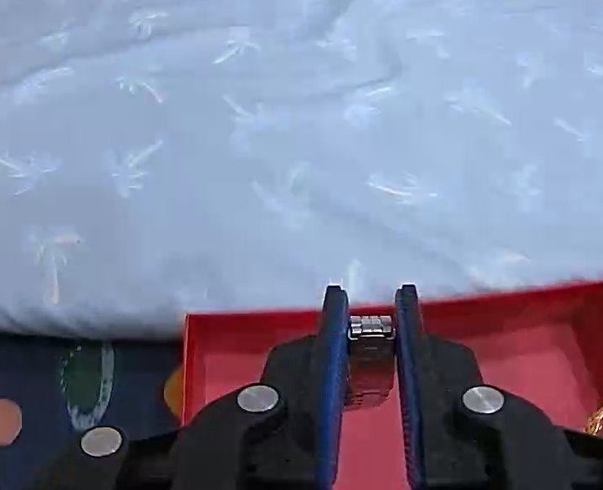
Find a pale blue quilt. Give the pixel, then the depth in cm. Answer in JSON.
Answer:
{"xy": [354, 92], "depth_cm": 37.5}

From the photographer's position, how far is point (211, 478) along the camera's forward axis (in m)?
0.065

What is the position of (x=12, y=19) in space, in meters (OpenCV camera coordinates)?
(-0.303, -0.211, 0.427)

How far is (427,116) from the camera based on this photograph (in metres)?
0.361

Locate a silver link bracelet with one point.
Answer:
(372, 328)

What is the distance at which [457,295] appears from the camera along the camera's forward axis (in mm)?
277

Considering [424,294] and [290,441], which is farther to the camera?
[424,294]

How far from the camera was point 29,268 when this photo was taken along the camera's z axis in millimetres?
276

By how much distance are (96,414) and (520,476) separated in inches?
10.54

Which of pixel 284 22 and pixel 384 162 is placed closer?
pixel 384 162

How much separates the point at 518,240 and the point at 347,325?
22.3cm

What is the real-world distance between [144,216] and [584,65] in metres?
0.415

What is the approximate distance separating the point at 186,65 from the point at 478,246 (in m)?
0.261

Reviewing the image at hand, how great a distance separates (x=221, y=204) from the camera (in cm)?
31.1

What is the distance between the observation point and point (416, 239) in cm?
29.9

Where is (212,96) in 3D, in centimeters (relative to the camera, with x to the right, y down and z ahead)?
(-6.8, -10.8, 36.7)

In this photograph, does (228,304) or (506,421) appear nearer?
(506,421)

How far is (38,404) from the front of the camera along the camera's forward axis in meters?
0.274

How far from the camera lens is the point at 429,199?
0.316 m
